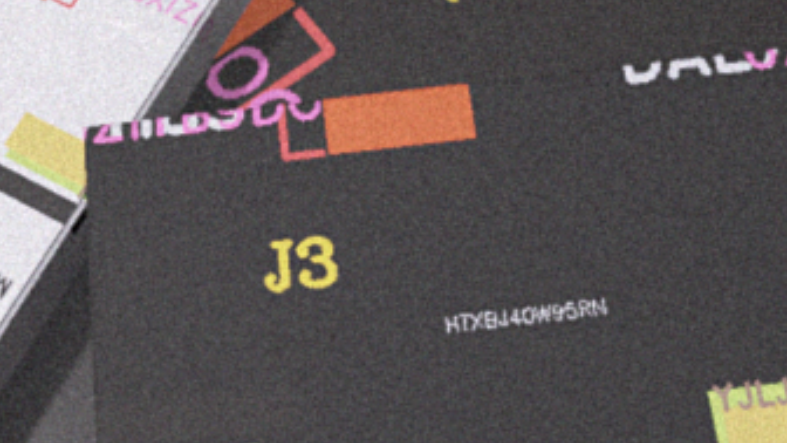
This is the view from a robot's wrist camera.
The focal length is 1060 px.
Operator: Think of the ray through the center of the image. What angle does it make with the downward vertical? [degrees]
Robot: 20°
